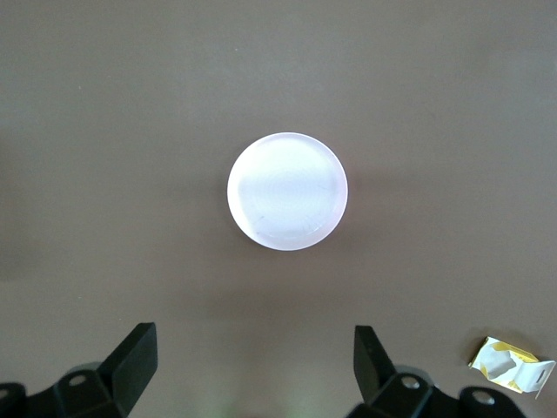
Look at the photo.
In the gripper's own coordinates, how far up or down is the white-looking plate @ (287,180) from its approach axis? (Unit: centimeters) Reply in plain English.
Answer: For the arm to point straight at the white-looking plate @ (287,180), its up/down shift in the tool frame is 6.3 cm up.
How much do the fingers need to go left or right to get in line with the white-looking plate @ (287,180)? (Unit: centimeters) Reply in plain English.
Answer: Compared with the fingertips, the white-looking plate sits off to the side by 2.5 cm right.
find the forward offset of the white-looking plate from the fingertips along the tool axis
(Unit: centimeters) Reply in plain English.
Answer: Moving straight along its axis, the tool tip reaches the level of the white-looking plate after 37.6 cm.
